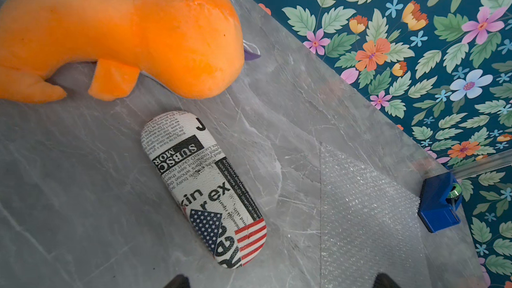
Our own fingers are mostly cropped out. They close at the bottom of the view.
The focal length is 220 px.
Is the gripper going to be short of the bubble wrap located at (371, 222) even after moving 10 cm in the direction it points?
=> Yes.
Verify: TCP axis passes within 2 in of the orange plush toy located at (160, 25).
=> No.
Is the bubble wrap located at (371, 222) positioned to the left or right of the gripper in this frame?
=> Right.
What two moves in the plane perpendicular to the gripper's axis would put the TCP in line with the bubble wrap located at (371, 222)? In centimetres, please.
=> Right: 15.1 cm / down: 18.2 cm.
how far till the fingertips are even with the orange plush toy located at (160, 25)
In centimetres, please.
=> 15.7 cm.
